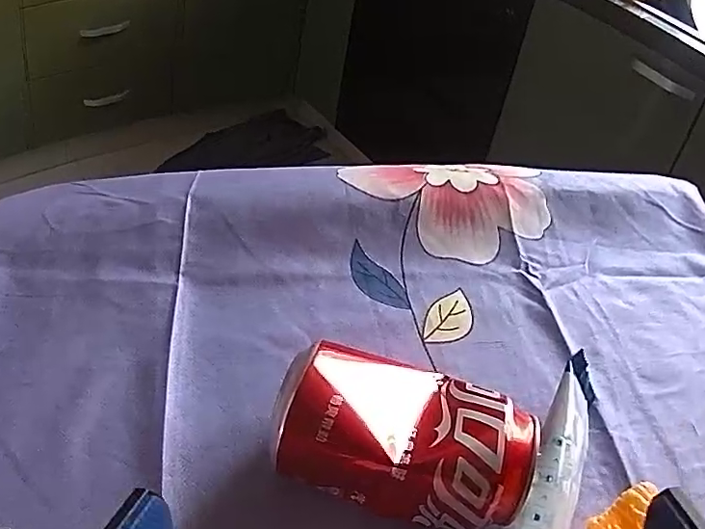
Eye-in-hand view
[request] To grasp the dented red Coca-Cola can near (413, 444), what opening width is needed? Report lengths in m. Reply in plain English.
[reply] The dented red Coca-Cola can near (413, 444) measures 0.067 m across.
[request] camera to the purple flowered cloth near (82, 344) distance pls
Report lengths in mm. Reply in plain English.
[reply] The estimated depth of the purple flowered cloth near (82, 344) from the camera is 293 mm.
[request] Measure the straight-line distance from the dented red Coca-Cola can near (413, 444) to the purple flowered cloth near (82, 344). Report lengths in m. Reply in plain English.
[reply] Between the dented red Coca-Cola can near (413, 444) and the purple flowered cloth near (82, 344), the distance is 0.194 m.
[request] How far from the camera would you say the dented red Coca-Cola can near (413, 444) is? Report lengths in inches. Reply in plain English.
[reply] From the viewpoint of this photo, the dented red Coca-Cola can near (413, 444) is 9.3 in away.
